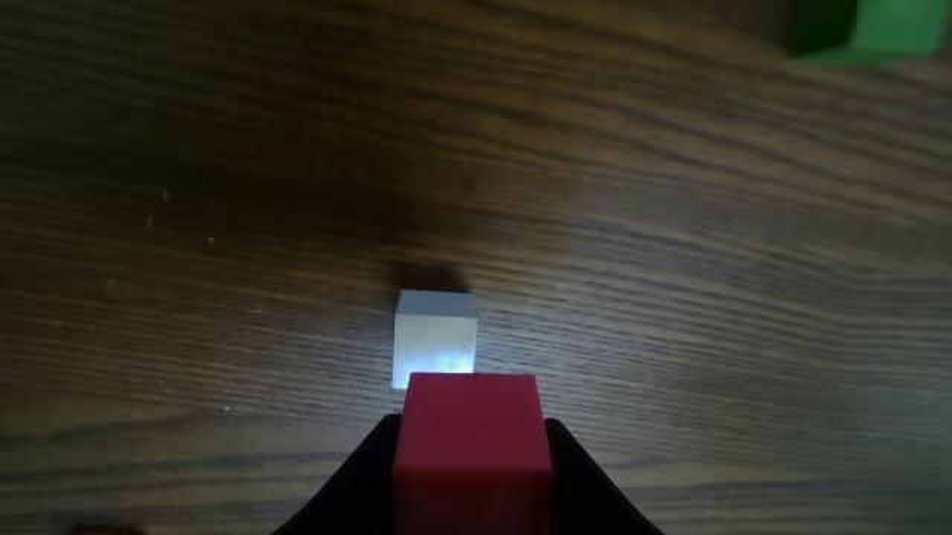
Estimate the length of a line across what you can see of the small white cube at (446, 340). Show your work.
Physical span ≈ 2.6 cm
Edges: (393, 339), (476, 341)
Span in pixels = √((476 − 393)² + (341 − 339)²) = 83 px
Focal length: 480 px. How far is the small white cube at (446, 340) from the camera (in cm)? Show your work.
Depth = focal length × physical span / span in pixels = 480 × 2.6 / 83 = 15.0 cm
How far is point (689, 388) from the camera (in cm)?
19.0
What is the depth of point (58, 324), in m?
0.17
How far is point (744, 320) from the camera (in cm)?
18.4
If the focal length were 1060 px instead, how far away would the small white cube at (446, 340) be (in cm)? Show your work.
Depth = focal length × physical span / span in pixels = 1060 × 2.6 / 83 = 33.2 cm
